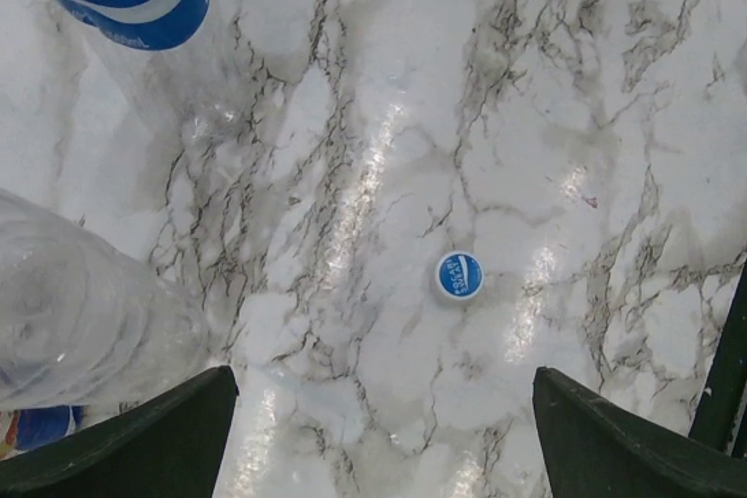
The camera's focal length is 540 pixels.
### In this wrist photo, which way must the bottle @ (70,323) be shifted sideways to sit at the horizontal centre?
right

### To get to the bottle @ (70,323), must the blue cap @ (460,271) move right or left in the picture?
left

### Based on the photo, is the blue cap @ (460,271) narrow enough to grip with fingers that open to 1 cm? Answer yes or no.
No.

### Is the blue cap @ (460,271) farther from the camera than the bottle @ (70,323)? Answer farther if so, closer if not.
farther

